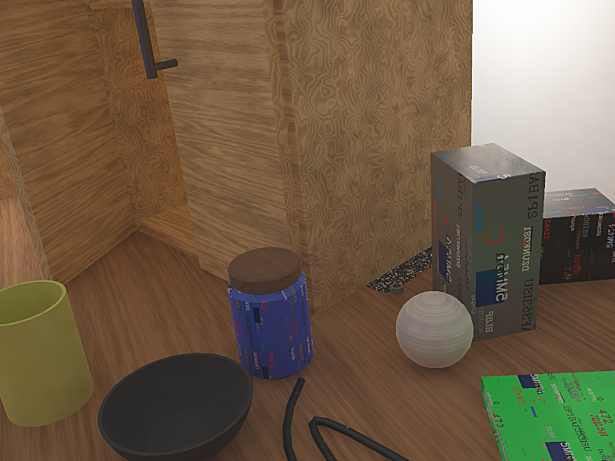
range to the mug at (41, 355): 50.5cm
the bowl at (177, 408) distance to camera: 52.1cm
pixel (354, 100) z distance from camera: 60.8cm
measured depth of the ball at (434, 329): 51.0cm
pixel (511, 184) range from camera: 51.9cm
